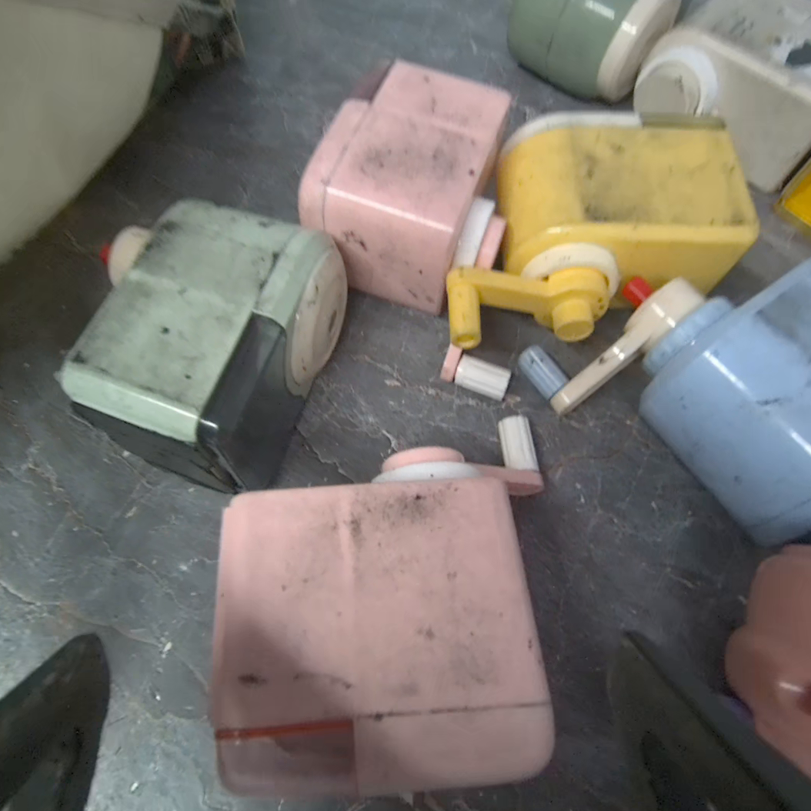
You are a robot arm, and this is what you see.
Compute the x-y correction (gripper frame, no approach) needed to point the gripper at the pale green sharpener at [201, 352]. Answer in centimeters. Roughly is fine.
left 5 centimeters; up 3 centimeters
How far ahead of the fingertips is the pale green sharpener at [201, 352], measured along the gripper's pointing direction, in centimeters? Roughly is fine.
7 centimeters
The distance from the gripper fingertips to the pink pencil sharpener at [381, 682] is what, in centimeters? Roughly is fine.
2 centimeters
